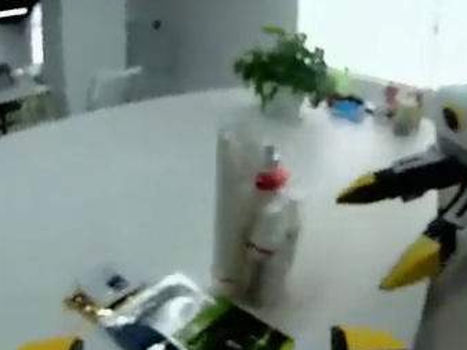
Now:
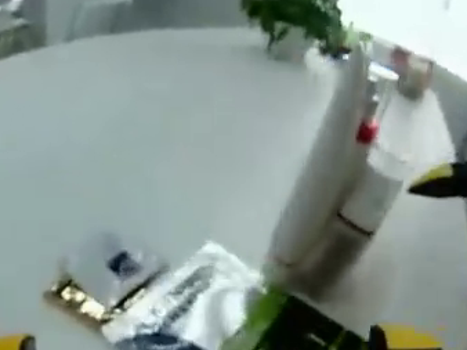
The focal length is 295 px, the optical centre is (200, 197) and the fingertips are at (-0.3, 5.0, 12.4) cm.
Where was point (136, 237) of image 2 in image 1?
[128, 266]
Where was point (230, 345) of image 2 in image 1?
[180, 333]
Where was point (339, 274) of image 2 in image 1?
[261, 287]
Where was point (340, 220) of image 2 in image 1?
[249, 245]
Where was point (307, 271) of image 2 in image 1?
[248, 285]
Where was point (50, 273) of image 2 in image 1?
[68, 286]
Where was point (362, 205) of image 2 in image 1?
[261, 232]
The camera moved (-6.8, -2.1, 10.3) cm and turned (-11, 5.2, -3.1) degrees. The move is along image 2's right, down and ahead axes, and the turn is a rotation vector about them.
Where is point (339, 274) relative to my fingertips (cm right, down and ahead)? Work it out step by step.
Same point in image 1: (261, 287)
Lens distortion: too large to triangulate
Depth by eye: about 18.7 cm
Right of the camera: about 9.9 cm
Down from the camera: about 5.5 cm
From the fingertips = (right, down, depth) - fingertips = (9.9, 5.5, 18.7) - (-0.3, 5.0, 12.4) = (10.2, 0.5, 6.3) cm
Is that point where the fingertips would close? no
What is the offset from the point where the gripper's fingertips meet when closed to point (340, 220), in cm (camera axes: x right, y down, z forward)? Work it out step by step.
Same point in image 1: (249, 245)
Lens distortion: too large to triangulate
Depth by eye: about 16.8 cm
Right of the camera: about 8.7 cm
Down from the camera: about 1.5 cm
From the fingertips = (right, down, depth) - fingertips = (8.7, 1.5, 16.8) - (-0.3, 5.0, 12.4) = (9.0, -3.5, 4.4) cm
Is that point where the fingertips would close? no
